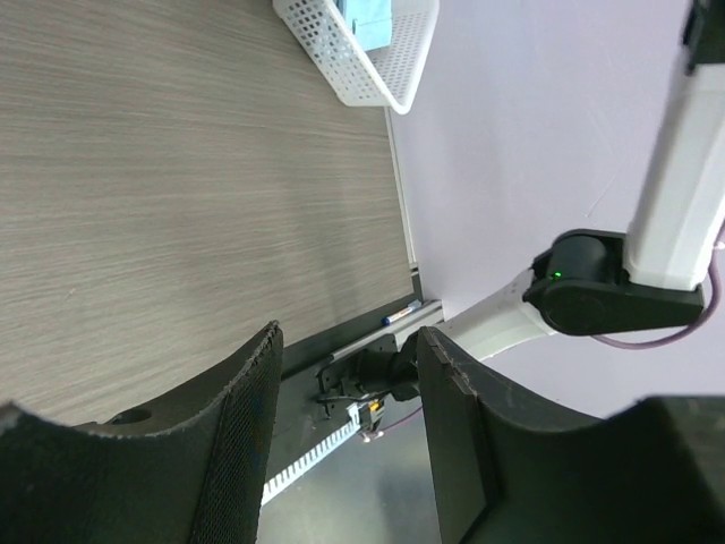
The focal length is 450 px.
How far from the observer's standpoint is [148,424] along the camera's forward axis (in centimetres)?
6.5

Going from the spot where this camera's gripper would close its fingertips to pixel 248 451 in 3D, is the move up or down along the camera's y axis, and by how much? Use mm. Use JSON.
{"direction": "down", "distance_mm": 20}

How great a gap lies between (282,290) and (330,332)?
0.113 meters

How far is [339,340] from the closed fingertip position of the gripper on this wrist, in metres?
0.532

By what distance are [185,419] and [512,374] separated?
0.907 metres

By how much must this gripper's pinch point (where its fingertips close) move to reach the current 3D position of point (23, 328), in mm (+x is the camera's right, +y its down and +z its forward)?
(-268, 24, 200)

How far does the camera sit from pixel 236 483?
0.087m

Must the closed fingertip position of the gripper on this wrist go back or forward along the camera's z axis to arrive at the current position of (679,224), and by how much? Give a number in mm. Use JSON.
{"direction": "forward", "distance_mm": 188}

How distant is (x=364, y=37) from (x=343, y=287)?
0.409 meters

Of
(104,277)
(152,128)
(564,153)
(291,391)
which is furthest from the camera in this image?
(564,153)

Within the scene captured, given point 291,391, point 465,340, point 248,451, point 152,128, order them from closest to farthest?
point 248,451, point 152,128, point 465,340, point 291,391

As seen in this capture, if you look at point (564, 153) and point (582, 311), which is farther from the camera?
point (564, 153)

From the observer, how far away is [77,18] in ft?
1.324

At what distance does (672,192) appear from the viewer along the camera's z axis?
0.326 m

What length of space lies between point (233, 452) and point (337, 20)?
2.015 ft

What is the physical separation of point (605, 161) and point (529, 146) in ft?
0.423

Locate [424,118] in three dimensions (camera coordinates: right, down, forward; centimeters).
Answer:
(12.3, -31.8, 90.5)

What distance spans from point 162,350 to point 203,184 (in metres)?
0.188

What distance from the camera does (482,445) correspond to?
74 millimetres

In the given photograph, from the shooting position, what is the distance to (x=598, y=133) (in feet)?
2.416

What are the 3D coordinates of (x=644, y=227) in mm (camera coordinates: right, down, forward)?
(225, -38, 353)

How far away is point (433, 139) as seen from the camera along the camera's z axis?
90.1 cm

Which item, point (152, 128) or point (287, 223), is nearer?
point (152, 128)

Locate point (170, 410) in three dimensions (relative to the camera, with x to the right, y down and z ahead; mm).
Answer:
(-33, 23, 76)

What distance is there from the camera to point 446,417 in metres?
0.099

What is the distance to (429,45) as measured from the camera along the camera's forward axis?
2.584 feet

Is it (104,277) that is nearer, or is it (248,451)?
(248,451)
